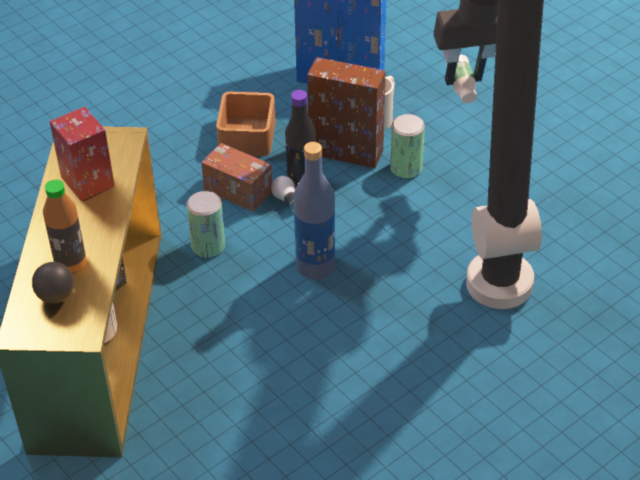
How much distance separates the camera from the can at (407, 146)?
Around 2.66 metres
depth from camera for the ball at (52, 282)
Around 2.08 metres
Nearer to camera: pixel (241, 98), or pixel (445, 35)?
Pixel (445, 35)
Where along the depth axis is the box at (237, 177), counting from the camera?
Around 2.63 metres
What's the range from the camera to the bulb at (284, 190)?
Around 2.66 metres
